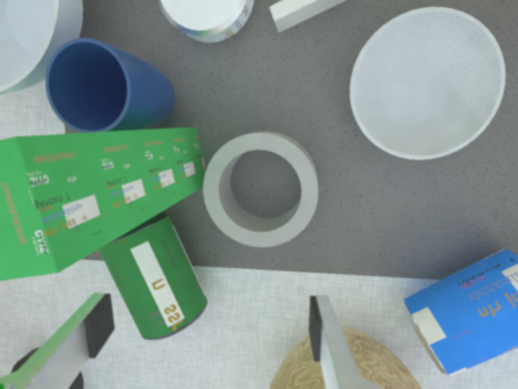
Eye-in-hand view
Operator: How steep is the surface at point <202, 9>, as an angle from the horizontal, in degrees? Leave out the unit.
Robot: 0
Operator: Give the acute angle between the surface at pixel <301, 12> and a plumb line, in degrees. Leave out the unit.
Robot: 1
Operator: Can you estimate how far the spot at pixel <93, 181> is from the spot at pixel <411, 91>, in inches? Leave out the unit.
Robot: 11
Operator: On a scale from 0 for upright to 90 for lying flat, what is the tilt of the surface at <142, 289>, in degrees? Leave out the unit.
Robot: 82
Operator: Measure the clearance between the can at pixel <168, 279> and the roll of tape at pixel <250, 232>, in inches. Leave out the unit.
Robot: 2
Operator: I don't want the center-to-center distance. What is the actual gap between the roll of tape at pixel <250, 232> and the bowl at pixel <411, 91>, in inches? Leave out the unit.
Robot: 2
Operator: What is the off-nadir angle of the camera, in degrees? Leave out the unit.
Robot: 14
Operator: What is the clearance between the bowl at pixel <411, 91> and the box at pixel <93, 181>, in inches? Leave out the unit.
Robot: 6
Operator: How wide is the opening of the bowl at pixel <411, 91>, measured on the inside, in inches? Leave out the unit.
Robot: 4
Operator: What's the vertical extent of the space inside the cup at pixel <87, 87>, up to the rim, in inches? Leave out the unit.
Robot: 4
